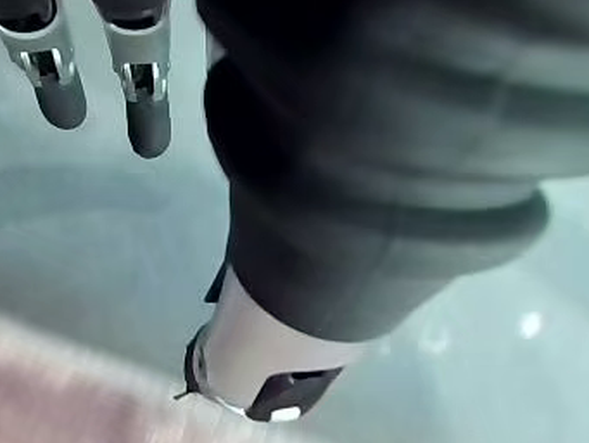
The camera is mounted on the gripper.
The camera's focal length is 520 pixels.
Which is closer: pixel <482, 32>, pixel <375, 269>?
Answer:
pixel <482, 32>
Range to pixel <382, 343>?
Answer:
approximately 18.7 centimeters
Along the viewing direction, how far away is pixel <382, 191>?
Answer:
approximately 6.7 centimeters
What's the distance to pixel <294, 381> from the camera position?
Answer:
approximately 10.7 centimeters
What's the 3D distance pixel <382, 343> to pixel <354, 253>?
Answer:
approximately 12.1 centimeters
i need the depth for pixel <354, 253>
Answer:
approximately 7.4 centimeters
Estimate how far from the lens pixel <429, 237> is.
Answer:
approximately 7.0 centimeters
